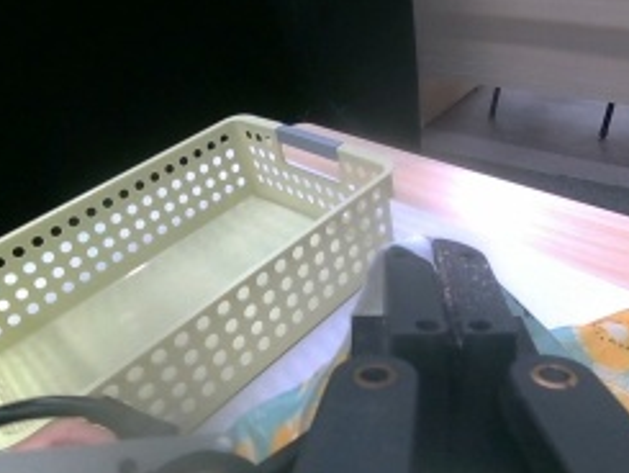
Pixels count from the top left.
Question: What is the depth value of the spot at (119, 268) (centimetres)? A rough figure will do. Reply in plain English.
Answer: Relative to the camera, the spot at (119, 268) sits at a depth of 50 cm.

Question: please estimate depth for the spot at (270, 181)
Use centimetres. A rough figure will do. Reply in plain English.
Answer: The spot at (270, 181) is at a depth of 54 cm.

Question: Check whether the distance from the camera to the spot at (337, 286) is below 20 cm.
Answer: no

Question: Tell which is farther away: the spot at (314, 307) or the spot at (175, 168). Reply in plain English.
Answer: Ranking the spot at (314, 307) and the spot at (175, 168) by depth, the farther comes out as the spot at (175, 168).

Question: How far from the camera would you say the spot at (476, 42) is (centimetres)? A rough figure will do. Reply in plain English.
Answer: The spot at (476, 42) appears at a camera distance of 159 cm.

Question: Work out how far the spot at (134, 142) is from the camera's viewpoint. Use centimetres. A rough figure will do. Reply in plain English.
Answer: From where the picture was taken, the spot at (134, 142) is about 124 cm away.

